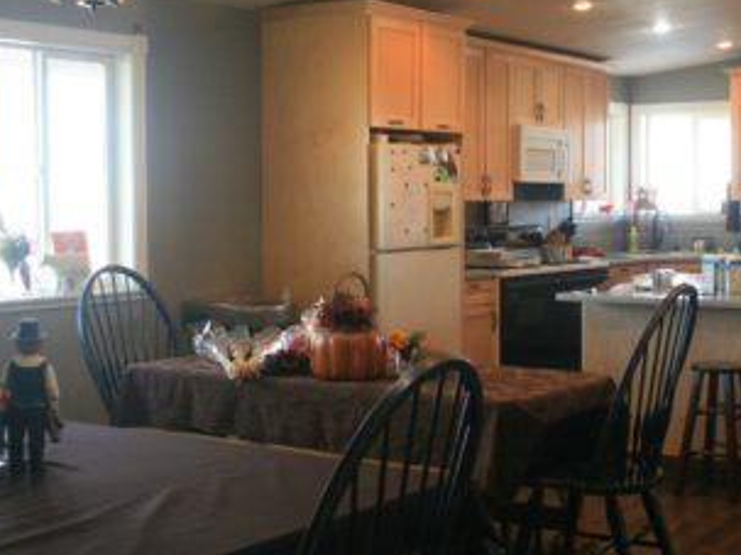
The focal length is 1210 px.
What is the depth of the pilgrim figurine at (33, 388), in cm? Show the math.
Edges: (31, 319), (31, 474)
Physical span ≈ 33.1 cm
Span in the image = 474 − 319 = 155 px
Depth = focal length × physical span / span in the image = 1210 × 33.1 / 155 = 258.4 cm
